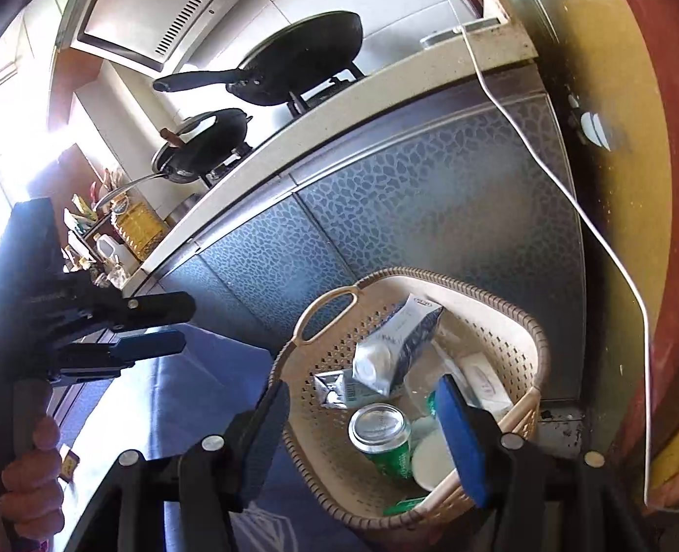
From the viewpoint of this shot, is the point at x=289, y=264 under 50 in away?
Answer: yes
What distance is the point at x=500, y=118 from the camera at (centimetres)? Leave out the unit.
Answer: 25.3
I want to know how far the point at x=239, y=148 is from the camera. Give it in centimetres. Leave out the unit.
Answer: 78.2
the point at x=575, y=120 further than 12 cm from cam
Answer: yes
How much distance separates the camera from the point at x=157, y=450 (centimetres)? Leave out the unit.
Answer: 17.2
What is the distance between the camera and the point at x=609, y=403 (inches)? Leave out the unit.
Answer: 9.3
